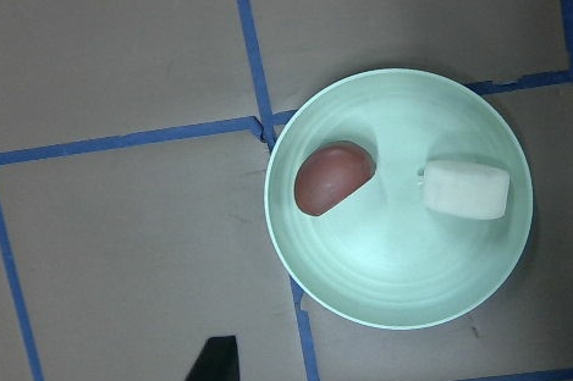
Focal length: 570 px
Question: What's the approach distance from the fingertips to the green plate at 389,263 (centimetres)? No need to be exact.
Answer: 29

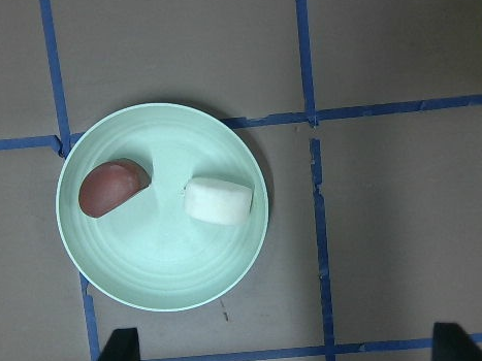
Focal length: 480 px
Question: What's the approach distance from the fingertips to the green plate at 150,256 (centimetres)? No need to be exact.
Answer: 31

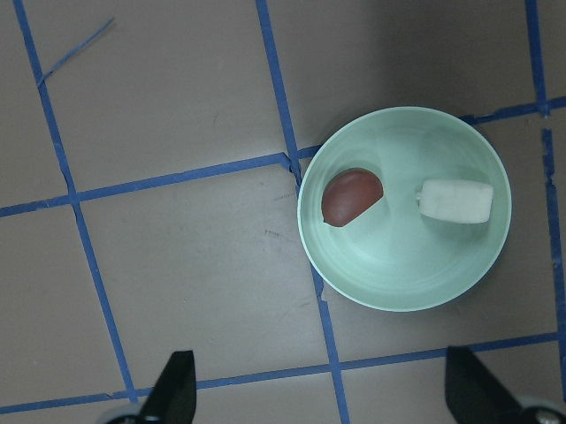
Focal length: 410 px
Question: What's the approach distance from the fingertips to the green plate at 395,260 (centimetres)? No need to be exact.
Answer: 26

